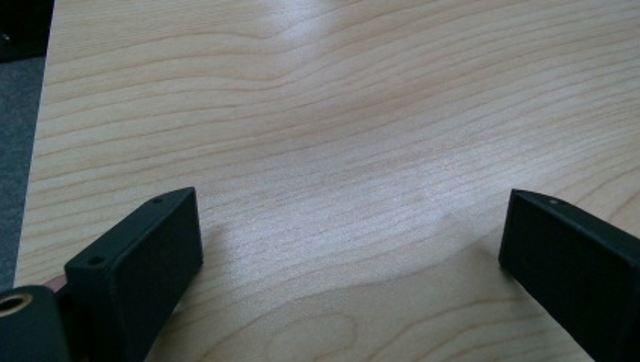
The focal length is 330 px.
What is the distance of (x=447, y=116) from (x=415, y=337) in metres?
0.078

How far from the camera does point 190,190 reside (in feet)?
0.270

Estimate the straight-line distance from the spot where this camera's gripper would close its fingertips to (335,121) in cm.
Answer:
3.1

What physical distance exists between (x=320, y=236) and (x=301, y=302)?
2.0 cm

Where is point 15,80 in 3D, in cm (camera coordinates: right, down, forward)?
(-94.6, -31.3, 101.3)

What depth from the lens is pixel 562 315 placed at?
0.229 ft

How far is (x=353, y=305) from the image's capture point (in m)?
0.092

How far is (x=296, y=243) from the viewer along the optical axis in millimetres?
100

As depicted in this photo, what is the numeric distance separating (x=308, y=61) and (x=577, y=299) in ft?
0.381

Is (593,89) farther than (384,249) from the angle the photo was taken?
Yes

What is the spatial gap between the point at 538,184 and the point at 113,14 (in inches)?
7.47

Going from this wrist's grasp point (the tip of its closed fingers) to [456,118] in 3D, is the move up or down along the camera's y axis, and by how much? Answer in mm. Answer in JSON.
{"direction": "up", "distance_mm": 31}

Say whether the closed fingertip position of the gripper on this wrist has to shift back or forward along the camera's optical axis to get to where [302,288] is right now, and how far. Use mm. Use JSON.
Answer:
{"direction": "back", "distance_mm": 20}

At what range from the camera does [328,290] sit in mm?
93

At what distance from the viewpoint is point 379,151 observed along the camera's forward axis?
115mm

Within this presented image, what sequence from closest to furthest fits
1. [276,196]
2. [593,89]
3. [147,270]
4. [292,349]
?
[147,270] < [292,349] < [276,196] < [593,89]

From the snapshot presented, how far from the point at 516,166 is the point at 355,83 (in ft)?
0.216

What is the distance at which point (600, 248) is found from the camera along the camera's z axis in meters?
0.061

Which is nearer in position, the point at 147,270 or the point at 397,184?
the point at 147,270

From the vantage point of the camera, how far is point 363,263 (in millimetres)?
97

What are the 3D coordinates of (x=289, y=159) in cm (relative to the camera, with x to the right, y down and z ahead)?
(-1.1, -0.8, 11.4)

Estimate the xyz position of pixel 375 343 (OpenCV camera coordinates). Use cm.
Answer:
(1.5, 4.3, 8.7)

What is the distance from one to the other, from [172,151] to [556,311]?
11.9 centimetres

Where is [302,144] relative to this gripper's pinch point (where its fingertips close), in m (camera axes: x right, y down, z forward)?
(-0.016, -0.021, 0.003)

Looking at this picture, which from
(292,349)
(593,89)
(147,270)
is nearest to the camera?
(147,270)

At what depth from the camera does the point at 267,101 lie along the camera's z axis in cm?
12.6

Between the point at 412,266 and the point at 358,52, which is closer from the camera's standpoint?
the point at 412,266
